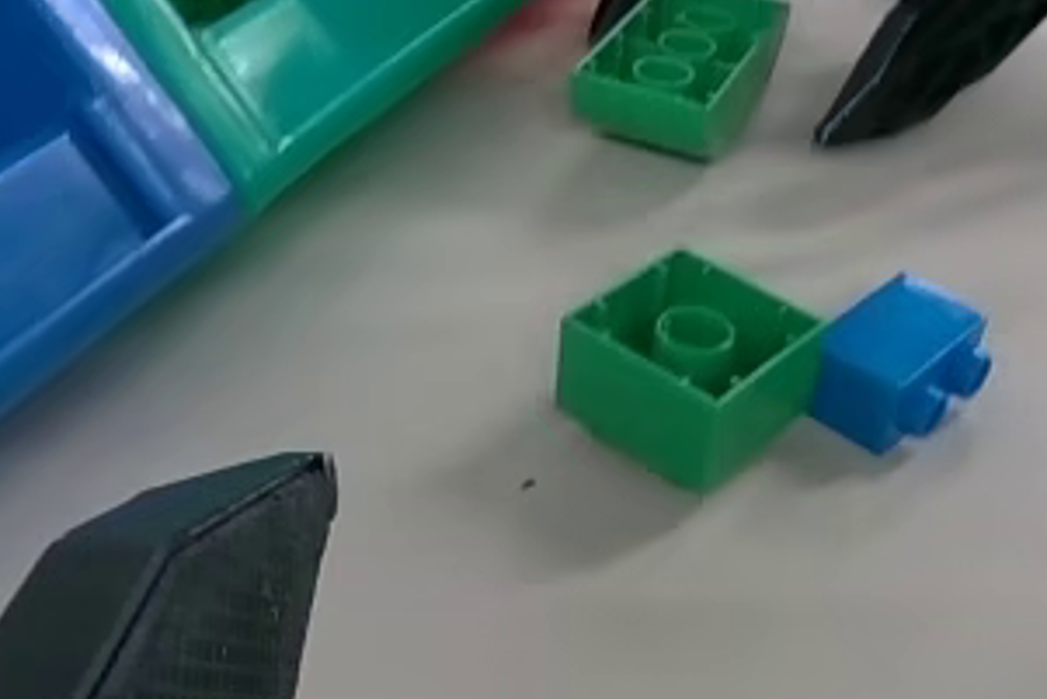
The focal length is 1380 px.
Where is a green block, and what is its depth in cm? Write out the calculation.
Position in the image: (683, 366)
Edge pixels: (581, 310), (788, 424)
Apparent size = sqrt((788 - 581)**2 + (424 - 310)**2) = 236 px
True size ~ 4.0 cm
Distance from the camera = focal length * true size / apparent size = 1380 * 4.0 / 236 = 23.4 cm
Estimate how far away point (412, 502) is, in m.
0.218
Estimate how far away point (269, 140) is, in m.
0.233
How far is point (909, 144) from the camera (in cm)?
32.4
